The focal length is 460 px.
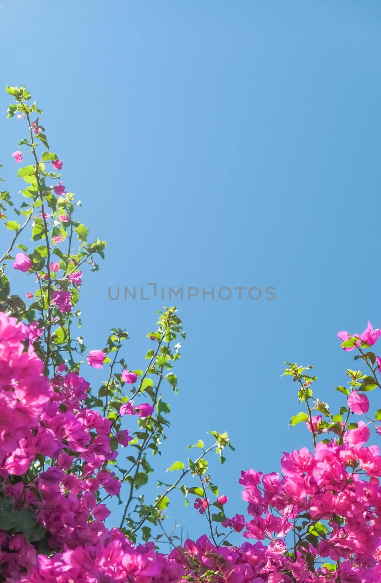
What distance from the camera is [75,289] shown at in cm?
259

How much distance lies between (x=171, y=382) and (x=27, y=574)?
59.4 inches

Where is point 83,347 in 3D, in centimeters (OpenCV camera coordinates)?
(-59, 31, 250)

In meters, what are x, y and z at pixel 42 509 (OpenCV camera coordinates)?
(-0.45, 0.66, 1.38)

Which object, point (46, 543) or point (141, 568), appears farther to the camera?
point (46, 543)

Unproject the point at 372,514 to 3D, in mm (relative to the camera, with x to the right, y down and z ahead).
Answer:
(549, 673, 1379)

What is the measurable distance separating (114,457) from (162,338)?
803mm

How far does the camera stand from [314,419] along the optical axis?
1.89 metres

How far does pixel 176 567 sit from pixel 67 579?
12.7 inches

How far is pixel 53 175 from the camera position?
2.36m

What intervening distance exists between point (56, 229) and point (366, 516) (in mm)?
1870

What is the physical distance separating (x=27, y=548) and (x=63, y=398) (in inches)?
32.5

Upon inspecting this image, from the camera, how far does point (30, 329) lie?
6.73 ft

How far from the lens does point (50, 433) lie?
4.41 feet

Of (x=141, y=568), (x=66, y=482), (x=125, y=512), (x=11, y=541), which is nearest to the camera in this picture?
(x=141, y=568)

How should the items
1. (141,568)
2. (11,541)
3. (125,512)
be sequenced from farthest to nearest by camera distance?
1. (125,512)
2. (11,541)
3. (141,568)

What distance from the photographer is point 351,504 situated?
136 cm

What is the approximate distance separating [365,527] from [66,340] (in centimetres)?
168

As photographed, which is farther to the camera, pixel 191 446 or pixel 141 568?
pixel 191 446

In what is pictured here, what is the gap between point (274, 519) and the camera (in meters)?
1.65

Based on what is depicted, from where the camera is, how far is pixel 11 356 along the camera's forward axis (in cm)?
108

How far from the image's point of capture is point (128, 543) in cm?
146

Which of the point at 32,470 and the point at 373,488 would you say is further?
the point at 32,470
